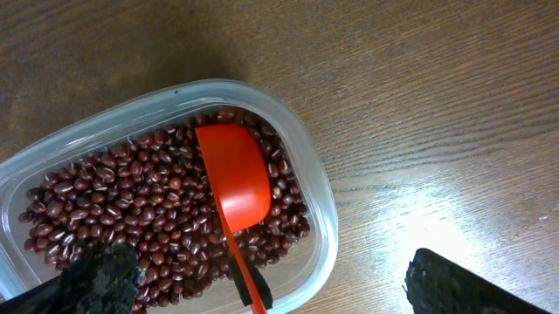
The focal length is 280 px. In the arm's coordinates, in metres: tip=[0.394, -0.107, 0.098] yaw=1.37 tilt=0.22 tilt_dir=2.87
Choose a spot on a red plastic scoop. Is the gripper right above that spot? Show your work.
Red plastic scoop: at (236, 168)
Where the gripper would land: (275, 200)
Offset right in the picture ≈ -0.020 m
Offset up in the picture ≈ 0.018 m
Picture right, in the arm's axes = (cos(yaw), sin(yaw)) = (cos(1.37), sin(1.37)) = (0.199, 0.980)
Picture up, in the arm's axes = (-sin(yaw), cos(yaw)) = (-0.980, 0.199)
Move = offset right * picture right + offset up * picture up = -0.020 * (0.199, 0.980) + 0.018 * (-0.980, 0.199) = (-0.022, -0.016) m
New position = tip + move = (0.394, -0.107) + (-0.022, -0.016) = (0.372, -0.123) m
Length of the move = sqrt((-0.022)^2 + (-0.016)^2) = 0.027 m
Lined up (within 0.02 m)? 0.027 >= 0.02, so no
